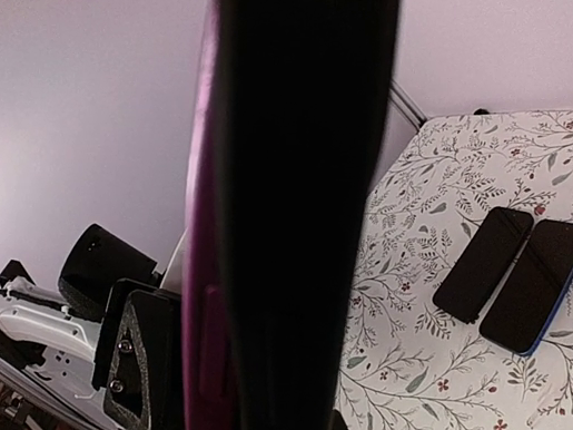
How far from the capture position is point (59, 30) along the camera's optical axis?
1.916 feet

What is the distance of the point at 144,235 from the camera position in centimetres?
70.1

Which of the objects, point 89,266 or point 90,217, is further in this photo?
point 90,217

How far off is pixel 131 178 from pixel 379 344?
0.524 metres

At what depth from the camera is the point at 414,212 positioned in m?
0.577

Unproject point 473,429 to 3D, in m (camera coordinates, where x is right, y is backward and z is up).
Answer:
(0.167, -0.273, -0.190)

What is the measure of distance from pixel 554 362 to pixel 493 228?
190 mm

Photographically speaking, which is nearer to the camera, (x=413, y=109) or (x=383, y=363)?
(x=383, y=363)

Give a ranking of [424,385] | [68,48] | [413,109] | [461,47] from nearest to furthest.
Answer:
1. [424,385]
2. [461,47]
3. [68,48]
4. [413,109]

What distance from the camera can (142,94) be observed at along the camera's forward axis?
2.156 feet

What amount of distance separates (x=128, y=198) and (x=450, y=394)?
622mm

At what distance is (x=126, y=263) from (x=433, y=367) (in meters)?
0.317

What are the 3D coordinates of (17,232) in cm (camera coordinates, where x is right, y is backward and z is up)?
(-53.3, -62.1, -2.8)

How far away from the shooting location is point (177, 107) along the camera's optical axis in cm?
68.0

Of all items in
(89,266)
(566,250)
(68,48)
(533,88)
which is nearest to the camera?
(89,266)

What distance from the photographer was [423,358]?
0.380m

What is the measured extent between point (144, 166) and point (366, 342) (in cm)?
50.1

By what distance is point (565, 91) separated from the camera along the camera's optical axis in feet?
1.353

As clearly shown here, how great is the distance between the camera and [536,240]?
342 mm

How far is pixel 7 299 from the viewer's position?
33.7 centimetres

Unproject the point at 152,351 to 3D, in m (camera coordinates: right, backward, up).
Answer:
(-0.053, -0.137, -0.053)

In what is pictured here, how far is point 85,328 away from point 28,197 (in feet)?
1.506

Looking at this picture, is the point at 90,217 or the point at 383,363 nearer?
the point at 383,363
